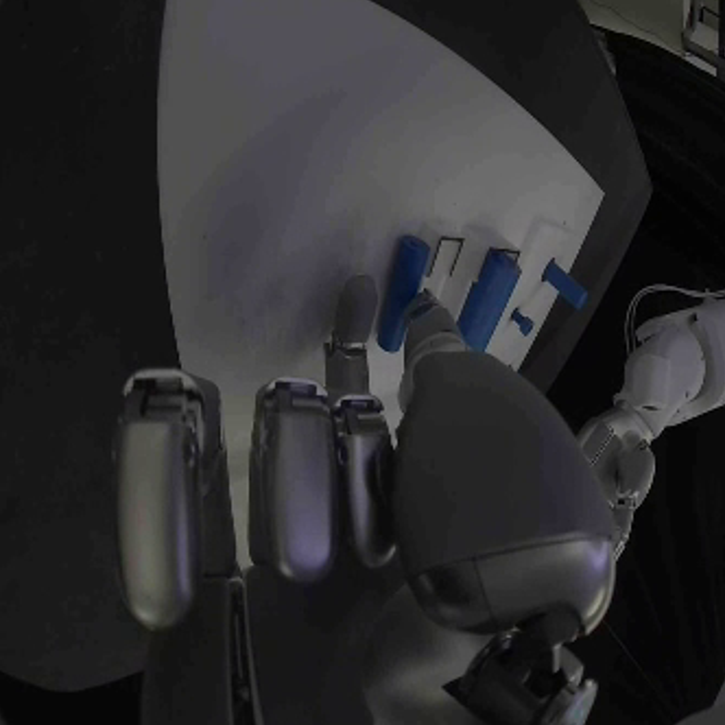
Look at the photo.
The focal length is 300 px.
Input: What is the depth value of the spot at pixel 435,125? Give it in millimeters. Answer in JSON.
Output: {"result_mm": 108}
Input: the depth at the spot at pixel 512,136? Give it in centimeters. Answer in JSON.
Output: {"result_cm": 13.2}
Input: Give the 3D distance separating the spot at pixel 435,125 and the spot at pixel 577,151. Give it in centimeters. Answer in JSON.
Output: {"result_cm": 16.5}
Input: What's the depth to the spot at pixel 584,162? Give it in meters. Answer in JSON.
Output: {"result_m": 0.186}
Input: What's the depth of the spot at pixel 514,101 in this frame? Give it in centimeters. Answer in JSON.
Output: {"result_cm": 12.0}
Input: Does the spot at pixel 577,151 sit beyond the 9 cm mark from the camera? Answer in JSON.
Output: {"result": true}
